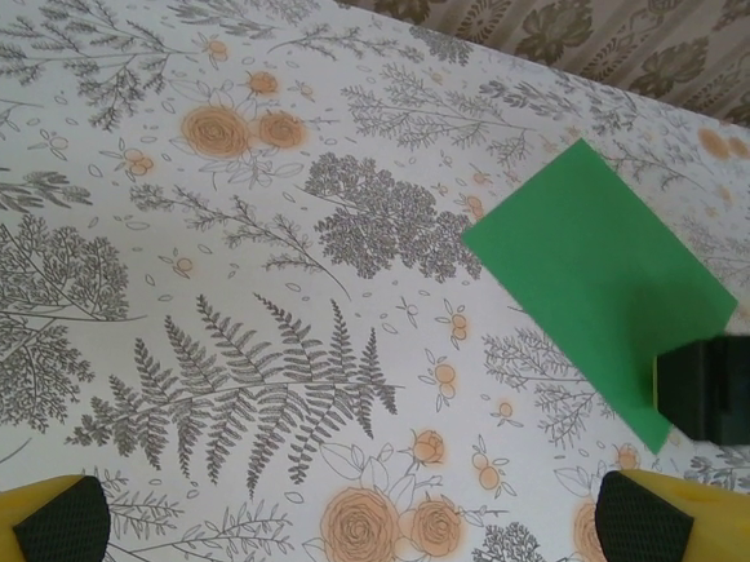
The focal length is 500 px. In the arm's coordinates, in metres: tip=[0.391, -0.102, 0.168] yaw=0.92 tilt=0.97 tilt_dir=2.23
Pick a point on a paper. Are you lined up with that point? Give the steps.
Paper: pixel (597, 277)
Spot straight below the gripper: (231, 535)
Offset right in the image: about 0.248 m
Offset up in the image: about 0.175 m
Image right, in the arm's axes = (cos(yaw), sin(yaw)) = (cos(0.92), sin(0.92)) = (0.606, 0.796)
Image up, in the arm's axes = (-sin(yaw), cos(yaw)) = (-0.796, 0.606)
Move = offset right * image right + offset up * image up = 0.248 * (0.606, 0.796) + 0.175 * (-0.796, 0.606) = (0.011, 0.303) m
Target = tip + move = (0.391, -0.102) + (0.011, 0.303) = (0.402, 0.201) m
Length of the move = sqrt(0.011^2 + 0.303^2) = 0.303 m
Lined up (within 0.02 m)? 0.303 >= 0.02, so no
